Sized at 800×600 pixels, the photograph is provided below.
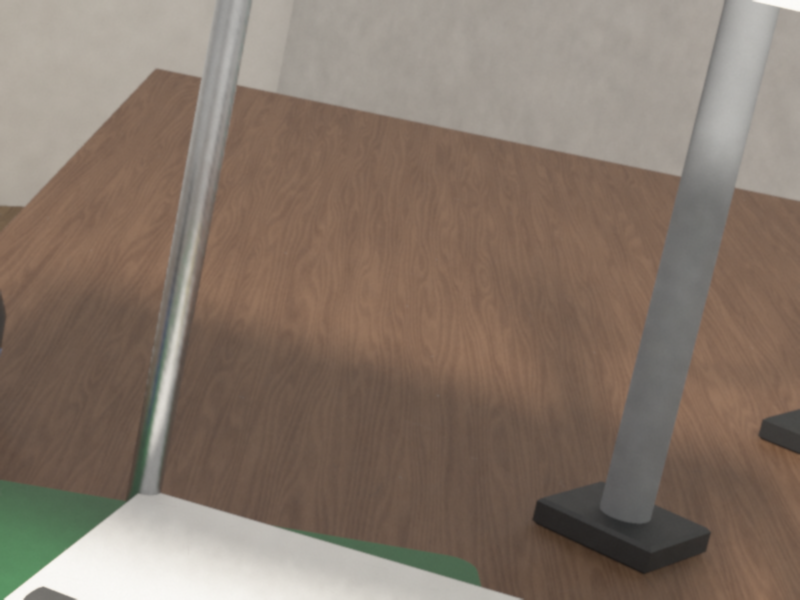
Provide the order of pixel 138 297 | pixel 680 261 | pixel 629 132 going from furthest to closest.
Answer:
pixel 629 132
pixel 138 297
pixel 680 261

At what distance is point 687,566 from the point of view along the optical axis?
101.1 cm

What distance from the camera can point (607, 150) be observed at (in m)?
3.848

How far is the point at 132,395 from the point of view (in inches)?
42.89

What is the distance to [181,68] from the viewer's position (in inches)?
178.88

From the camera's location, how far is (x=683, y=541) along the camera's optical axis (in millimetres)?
1007

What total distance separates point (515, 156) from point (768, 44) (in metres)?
1.108

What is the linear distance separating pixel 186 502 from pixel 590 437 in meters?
0.331

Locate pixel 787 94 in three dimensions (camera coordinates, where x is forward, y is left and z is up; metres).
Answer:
(3.496, -0.681, 0.361)

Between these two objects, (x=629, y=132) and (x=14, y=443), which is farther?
(x=629, y=132)

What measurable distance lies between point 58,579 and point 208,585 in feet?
0.213

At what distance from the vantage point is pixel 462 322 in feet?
4.529

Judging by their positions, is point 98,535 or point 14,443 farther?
point 14,443

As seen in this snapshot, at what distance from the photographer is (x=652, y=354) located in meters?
0.992

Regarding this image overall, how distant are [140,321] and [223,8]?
15.25 inches

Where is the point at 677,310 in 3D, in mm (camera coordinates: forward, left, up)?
(983, -137, -5)

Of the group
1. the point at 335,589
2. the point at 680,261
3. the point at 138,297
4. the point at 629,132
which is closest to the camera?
the point at 335,589

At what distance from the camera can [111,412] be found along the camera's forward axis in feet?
3.465

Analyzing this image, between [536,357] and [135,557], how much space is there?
520mm

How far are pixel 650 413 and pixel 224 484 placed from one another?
8.49 inches

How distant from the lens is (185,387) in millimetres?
1121

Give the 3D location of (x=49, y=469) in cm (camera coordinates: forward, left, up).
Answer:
(96.0, 16.9, -8.2)
